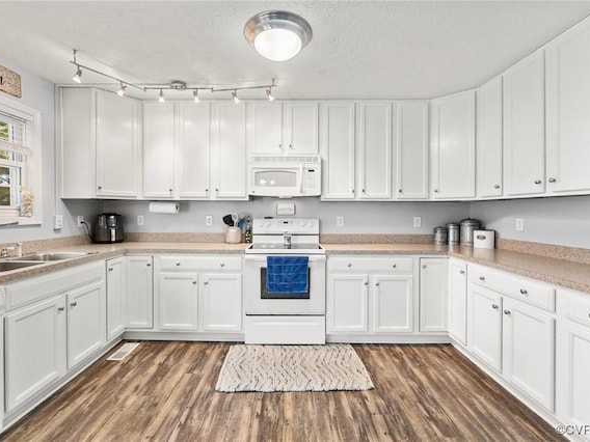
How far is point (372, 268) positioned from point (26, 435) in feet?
8.94

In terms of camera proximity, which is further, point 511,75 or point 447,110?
point 447,110

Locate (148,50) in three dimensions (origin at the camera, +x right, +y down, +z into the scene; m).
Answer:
(-1.09, -1.26, 2.19)

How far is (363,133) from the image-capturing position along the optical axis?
10.5 feet

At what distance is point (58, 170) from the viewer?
9.30ft

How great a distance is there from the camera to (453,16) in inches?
71.5

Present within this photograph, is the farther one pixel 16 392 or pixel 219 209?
pixel 219 209

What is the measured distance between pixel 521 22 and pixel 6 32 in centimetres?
335

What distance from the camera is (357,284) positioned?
2.92 meters

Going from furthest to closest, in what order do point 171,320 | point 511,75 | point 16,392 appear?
point 171,320, point 511,75, point 16,392

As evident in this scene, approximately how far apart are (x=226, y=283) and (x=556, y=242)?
282 centimetres

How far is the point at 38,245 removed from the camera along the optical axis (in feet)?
8.44

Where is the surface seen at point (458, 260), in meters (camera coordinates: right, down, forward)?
(1.47, 0.36, 2.73)

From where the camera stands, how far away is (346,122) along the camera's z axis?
3.20 m

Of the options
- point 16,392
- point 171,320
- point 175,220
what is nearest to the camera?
point 16,392

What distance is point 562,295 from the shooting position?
5.55ft

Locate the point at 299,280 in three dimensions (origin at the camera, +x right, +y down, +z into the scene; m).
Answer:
(0.04, 0.56, 2.83)

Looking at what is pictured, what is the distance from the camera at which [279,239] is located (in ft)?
11.0

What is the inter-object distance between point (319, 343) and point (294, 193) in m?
1.51

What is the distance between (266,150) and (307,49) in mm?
1212

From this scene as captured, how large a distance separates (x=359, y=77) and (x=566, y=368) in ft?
8.05

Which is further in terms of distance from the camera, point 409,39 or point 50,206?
point 50,206

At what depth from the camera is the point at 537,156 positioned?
7.28 feet
